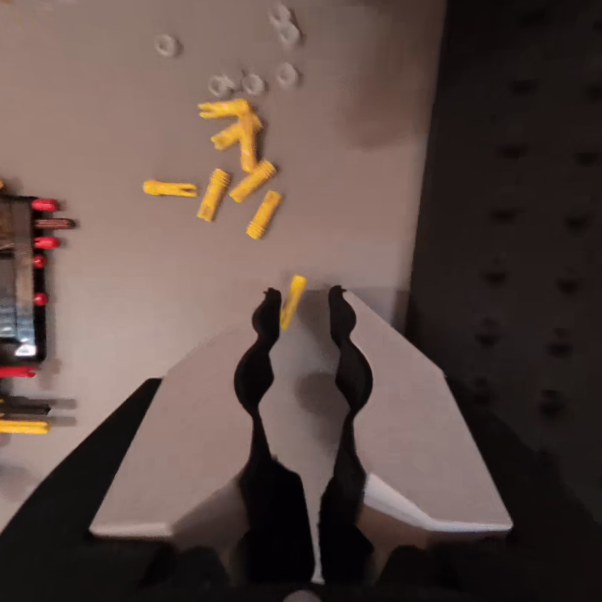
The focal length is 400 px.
distance the black perforated foam mat at pixel [579, 226] and the yellow pin at pixel [292, 302]
4.1 inches.
Tell me the distance from the viewpoint to the yellow pin at pixel [292, 302].
6.5 inches.
closer one? point [487, 149] / point [440, 451]
Point [440, 451].
Ranking point [184, 339] and the black perforated foam mat at pixel [579, 226] by distance from the camera, which comes out farther?
Point [184, 339].
How far is point [175, 402] to point [487, 149]?
5.1 inches.
I'd like to know the distance between point [541, 450] and point [401, 247].
3.5 inches.
Compared with point [565, 290], is point [175, 402] closer to the camera?
Yes.
